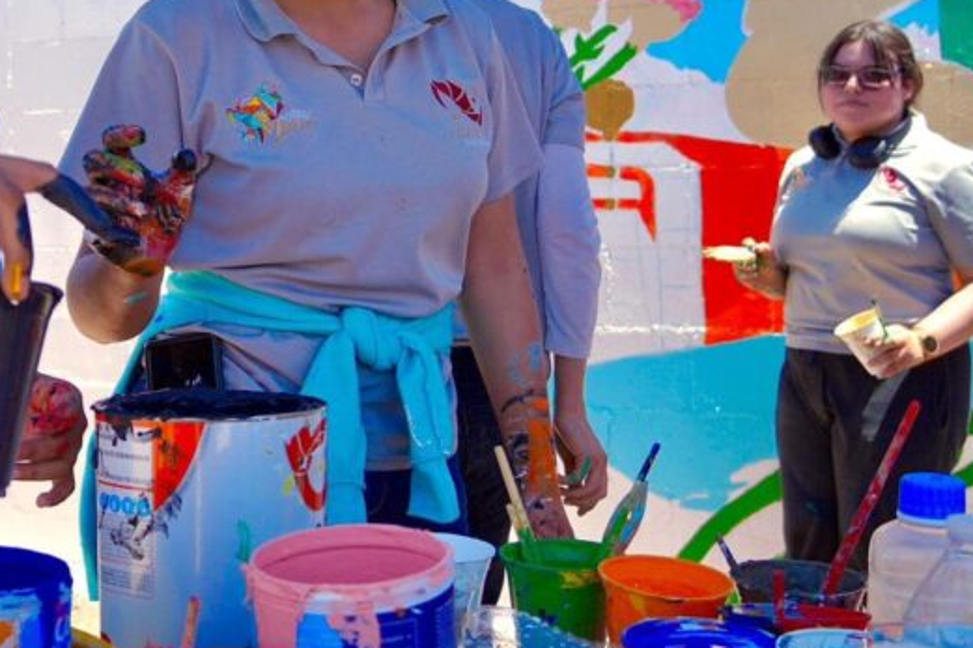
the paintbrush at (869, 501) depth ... 1.243 m
